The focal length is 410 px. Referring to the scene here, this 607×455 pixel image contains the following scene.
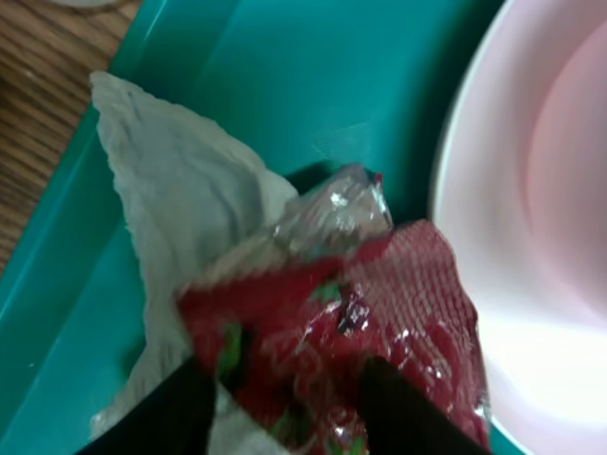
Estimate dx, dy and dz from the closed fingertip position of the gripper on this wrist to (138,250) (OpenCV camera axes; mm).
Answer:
(-35, -29, 0)

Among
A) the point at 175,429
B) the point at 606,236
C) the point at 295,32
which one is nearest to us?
the point at 175,429

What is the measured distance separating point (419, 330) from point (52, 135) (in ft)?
0.35

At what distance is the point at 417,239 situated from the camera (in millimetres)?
93

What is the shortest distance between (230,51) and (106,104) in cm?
3.7

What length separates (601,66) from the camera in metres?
0.12

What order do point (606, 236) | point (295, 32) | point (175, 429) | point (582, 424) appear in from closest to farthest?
point (175, 429) < point (606, 236) < point (295, 32) < point (582, 424)

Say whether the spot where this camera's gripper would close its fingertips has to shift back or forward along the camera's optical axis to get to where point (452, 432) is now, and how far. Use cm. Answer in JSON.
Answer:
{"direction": "back", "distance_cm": 3.4}

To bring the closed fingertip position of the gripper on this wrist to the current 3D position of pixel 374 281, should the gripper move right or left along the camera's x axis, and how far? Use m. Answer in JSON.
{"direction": "right", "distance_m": 0.019}

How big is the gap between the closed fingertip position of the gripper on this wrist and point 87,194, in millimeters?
67

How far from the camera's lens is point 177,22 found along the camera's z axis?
0.10m

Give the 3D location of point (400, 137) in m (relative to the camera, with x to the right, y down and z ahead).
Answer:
(0.028, -0.027, 0.122)

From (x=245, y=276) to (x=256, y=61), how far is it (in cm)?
6.2

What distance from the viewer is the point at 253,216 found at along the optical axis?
0.303 feet

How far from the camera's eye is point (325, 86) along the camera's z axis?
0.382 feet

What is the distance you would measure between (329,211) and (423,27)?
66 millimetres

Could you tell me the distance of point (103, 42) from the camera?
0.345ft

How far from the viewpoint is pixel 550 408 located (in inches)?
5.48

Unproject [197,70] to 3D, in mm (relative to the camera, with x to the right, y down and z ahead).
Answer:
(-28, -42, 109)

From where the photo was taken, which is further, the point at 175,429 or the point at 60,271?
the point at 60,271

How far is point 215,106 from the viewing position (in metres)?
0.11

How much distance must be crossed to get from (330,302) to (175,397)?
3.4 centimetres

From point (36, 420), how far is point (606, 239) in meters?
0.16

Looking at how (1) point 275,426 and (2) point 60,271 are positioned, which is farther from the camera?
(2) point 60,271

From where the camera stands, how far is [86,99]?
0.352ft

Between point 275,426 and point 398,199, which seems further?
point 398,199

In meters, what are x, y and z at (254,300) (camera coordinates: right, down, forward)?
(-0.010, 0.014, 0.081)
